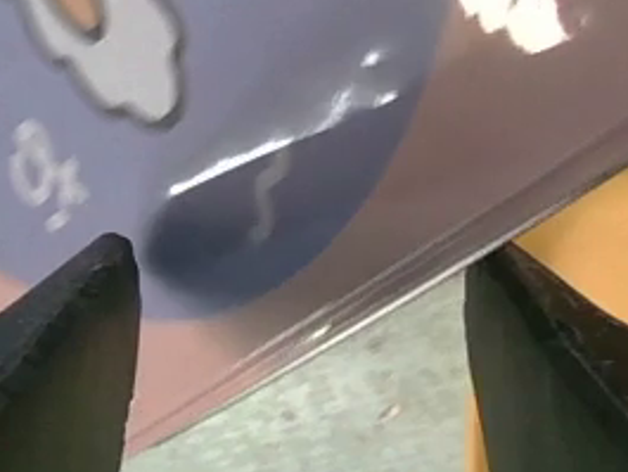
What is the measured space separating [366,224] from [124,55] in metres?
0.042

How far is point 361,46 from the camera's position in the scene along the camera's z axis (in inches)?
4.46

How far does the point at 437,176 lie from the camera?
0.117m

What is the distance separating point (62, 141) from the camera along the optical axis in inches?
6.15

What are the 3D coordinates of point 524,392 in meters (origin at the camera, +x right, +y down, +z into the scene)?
(0.023, 0.017, 0.112)

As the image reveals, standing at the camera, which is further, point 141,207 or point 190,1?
point 141,207

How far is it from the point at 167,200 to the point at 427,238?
4.1 centimetres

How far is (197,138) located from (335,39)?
0.095 ft

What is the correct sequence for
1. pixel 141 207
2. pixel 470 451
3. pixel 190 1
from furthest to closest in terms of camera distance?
pixel 470 451
pixel 141 207
pixel 190 1

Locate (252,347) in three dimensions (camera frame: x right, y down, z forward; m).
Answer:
(-0.009, 0.015, 0.147)

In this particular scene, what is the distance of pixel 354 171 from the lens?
121 millimetres

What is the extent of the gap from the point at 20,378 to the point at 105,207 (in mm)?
64

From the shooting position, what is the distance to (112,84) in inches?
5.60

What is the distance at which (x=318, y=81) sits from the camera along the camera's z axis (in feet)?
0.389

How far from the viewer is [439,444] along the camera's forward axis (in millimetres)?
221

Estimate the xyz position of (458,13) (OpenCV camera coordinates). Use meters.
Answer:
(0.015, -0.023, 0.105)

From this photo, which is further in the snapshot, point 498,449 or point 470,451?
point 470,451

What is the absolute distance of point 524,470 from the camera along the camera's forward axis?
11.4cm

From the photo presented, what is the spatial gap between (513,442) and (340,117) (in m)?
0.042

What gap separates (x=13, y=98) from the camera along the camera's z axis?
0.524 feet

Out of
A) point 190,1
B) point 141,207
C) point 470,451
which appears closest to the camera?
point 190,1

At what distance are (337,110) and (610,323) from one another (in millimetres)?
38

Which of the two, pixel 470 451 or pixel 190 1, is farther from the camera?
pixel 470 451
